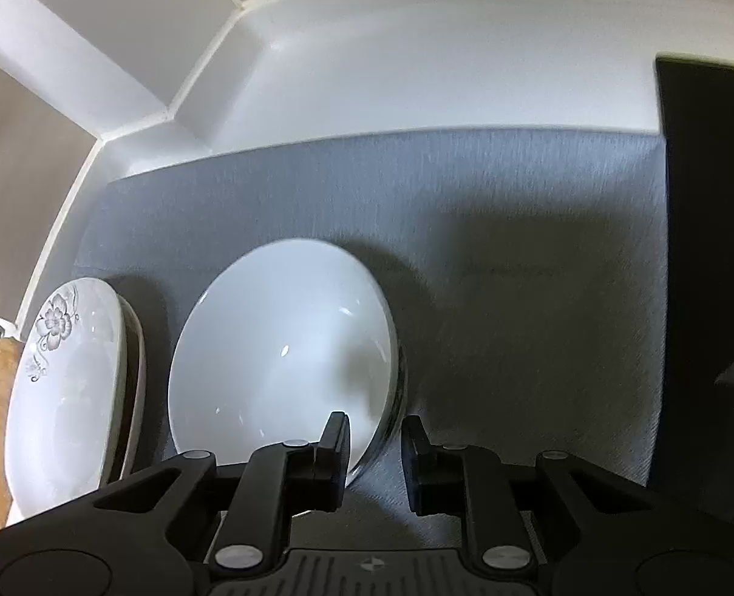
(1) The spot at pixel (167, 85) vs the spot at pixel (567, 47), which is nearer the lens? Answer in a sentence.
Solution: Of the spot at pixel (167, 85) and the spot at pixel (567, 47), the camera is closer to the spot at pixel (567, 47).
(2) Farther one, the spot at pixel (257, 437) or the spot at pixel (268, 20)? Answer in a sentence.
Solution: Between the spot at pixel (257, 437) and the spot at pixel (268, 20), the object deeper in the scene is the spot at pixel (268, 20).
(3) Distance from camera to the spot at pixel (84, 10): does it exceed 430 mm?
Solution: No.
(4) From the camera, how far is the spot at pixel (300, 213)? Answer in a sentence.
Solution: From the look of it, the spot at pixel (300, 213) is 288 mm from the camera.
